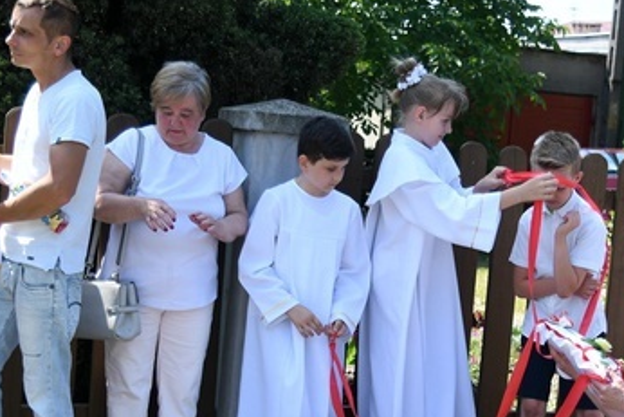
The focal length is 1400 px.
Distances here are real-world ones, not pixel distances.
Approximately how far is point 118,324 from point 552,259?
76.8 inches

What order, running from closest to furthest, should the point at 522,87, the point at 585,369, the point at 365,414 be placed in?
1. the point at 585,369
2. the point at 365,414
3. the point at 522,87

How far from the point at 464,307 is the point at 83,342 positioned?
1.81 m

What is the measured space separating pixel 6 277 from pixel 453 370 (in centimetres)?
208

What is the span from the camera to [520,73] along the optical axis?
21.6 m

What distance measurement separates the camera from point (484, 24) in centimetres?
2178

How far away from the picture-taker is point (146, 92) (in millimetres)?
7076

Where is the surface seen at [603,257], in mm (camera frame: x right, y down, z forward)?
(1290, 215, 6143)

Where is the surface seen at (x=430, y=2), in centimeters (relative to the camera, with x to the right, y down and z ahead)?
(181, -315, 2145)

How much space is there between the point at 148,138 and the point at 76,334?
0.89m

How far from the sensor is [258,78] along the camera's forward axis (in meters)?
7.23

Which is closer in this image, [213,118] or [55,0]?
[55,0]

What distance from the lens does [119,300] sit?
5.64 metres

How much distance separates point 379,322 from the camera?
6167mm

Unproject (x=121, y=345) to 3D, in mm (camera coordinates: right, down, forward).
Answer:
(-804, 580, 5914)

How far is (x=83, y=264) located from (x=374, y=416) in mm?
1507

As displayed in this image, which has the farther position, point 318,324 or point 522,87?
point 522,87

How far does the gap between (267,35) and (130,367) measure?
226 centimetres

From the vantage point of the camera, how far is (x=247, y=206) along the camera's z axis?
6.32 meters

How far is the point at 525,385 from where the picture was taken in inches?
252

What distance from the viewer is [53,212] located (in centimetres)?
537

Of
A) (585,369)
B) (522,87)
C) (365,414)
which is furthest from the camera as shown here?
(522,87)

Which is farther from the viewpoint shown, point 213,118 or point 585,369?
point 213,118
